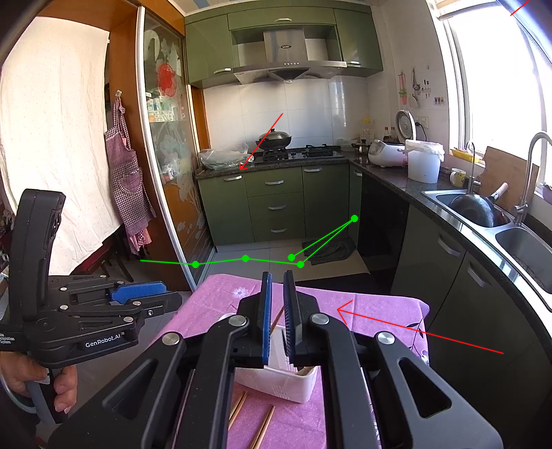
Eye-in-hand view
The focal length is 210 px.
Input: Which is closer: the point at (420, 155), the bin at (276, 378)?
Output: the bin at (276, 378)
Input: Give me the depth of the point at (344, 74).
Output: 1.659 m
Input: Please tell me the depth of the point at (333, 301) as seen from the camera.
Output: 0.473 m
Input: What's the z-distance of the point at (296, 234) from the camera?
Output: 1.953 m
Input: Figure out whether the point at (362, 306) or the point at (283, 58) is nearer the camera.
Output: the point at (362, 306)
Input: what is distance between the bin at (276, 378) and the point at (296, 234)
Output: 1.759 m
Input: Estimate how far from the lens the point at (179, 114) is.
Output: 1.417 m
